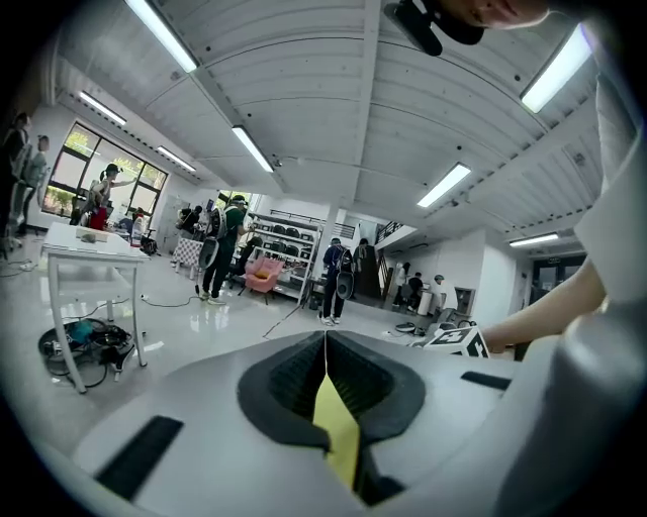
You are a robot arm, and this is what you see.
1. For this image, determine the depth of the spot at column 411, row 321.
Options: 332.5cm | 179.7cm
332.5cm
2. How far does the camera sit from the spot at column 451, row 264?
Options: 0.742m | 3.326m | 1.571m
3.326m
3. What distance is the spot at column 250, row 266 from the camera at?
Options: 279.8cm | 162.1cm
279.8cm
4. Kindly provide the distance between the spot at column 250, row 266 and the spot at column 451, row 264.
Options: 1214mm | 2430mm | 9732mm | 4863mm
4863mm
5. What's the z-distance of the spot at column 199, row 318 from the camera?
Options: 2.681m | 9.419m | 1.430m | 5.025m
1.430m
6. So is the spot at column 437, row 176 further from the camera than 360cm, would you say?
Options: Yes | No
No
